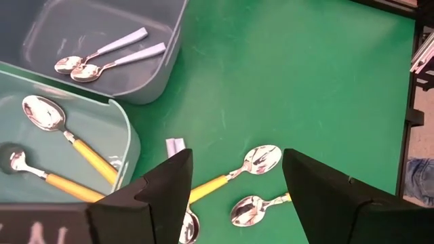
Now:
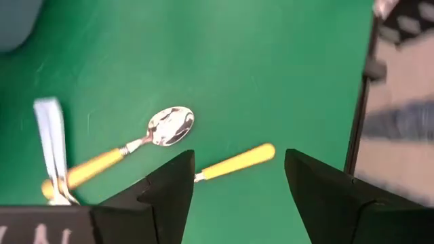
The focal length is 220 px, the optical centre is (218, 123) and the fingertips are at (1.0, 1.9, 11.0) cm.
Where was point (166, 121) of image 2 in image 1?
[257, 156]
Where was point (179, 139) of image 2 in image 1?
[268, 170]
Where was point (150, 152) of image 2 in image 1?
[245, 178]
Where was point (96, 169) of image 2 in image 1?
[208, 190]
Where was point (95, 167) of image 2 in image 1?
[207, 189]
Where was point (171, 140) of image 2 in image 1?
[262, 170]
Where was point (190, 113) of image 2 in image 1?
[278, 151]
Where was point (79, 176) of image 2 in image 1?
[196, 195]
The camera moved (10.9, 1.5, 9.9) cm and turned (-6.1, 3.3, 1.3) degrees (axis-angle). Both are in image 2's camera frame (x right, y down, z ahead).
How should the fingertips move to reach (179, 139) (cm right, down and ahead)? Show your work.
In image 1: (268, 170)
Lens distortion: small
With the camera's turn undone = (268, 170) rotated by (6.1, -3.3, -1.3) degrees = (255, 145)
Shift in x = 255 − 179 = 76 px
Pixels from centre = 255 − 218 = 37 px
Depth = (focal length × move right − pixels from centre × move ahead) ÷ shift = (220 × 10.9 − 37 × 9.9) ÷ 76 = (2398 − 366.3) ÷ 76 = 2031.7 ÷ 76 = 26.7 cm
Right of the camera = (x − centre x) × depth ÷ focal length = (179 − 218) × 26.7 ÷ 220 = -4.7 cm
Down from the camera = (y − centre y) × depth ÷ focal length = (139 − 123) × 26.7 ÷ 220 = 1.9 cm
From the fingertips = (right, down, depth) − fingertips = (-4.7, 1.9, 26.7) − (1.0, 1.9, 11.0) = (-5.7, 0.0, 15.7) cm
Between the fingers? no
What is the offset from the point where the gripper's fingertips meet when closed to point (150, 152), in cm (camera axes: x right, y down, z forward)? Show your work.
In image 1: (245, 178)
Lens distortion: small
With the camera's turn undone = (245, 178) rotated by (6.1, -3.3, -1.3) degrees = (233, 153)
Shift in x = 233 − 150 = 83 px
Pixels from centre = 233 − 218 = 15 px
Depth = (focal length × move right − pixels from centre × move ahead) ÷ shift = (220 × 10.9 − 15 × 9.9) ÷ 83 = (2398 − 148.5) ÷ 83 = 2249.5 ÷ 83 = 27.1 cm
Right of the camera = (x − centre x) × depth ÷ focal length = (150 − 218) × 27.1 ÷ 220 = -8.4 cm
Down from the camera = (y − centre y) × depth ÷ focal length = (152 − 123) × 27.1 ÷ 220 = 3.6 cm
From the fingertips = (right, down, depth) − fingertips = (-8.4, 3.6, 27.1) − (1.0, 1.9, 11.0) = (-9.4, 1.7, 16.1) cm
Between the fingers? no
